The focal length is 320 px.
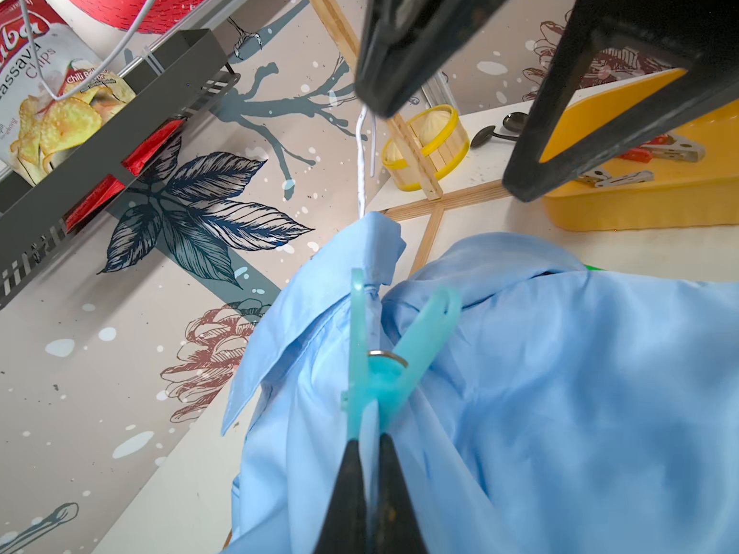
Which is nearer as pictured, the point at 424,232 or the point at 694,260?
the point at 694,260

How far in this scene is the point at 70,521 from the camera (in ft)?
1.799

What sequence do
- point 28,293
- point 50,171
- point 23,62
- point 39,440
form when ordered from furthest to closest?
point 39,440
point 28,293
point 23,62
point 50,171

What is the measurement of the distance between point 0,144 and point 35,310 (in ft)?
0.769

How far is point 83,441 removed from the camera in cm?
54.2

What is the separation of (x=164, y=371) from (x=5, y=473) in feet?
0.799

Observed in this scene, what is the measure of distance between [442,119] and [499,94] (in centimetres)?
20.8

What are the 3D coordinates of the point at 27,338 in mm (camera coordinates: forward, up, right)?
(480, -88, -523)

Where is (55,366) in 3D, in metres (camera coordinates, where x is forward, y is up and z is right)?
(0.506, -0.134, -0.503)

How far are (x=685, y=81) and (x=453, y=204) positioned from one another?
16.84 inches

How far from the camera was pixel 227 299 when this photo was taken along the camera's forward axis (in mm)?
635

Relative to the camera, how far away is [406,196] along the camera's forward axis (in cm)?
63.8

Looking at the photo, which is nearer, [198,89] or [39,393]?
[198,89]

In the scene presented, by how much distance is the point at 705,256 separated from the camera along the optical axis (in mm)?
278

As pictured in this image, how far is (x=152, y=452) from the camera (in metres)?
0.601

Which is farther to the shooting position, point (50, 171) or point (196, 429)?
point (196, 429)

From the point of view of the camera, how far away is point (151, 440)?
597mm

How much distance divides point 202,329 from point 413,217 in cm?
44.9

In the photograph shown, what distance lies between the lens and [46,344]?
494mm

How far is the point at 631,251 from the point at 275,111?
1.998ft

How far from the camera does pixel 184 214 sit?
1.874 feet

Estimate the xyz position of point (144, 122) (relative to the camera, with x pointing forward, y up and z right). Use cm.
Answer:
(37.2, 17.2, -26.7)

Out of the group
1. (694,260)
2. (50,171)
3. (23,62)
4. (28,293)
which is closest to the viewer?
(694,260)
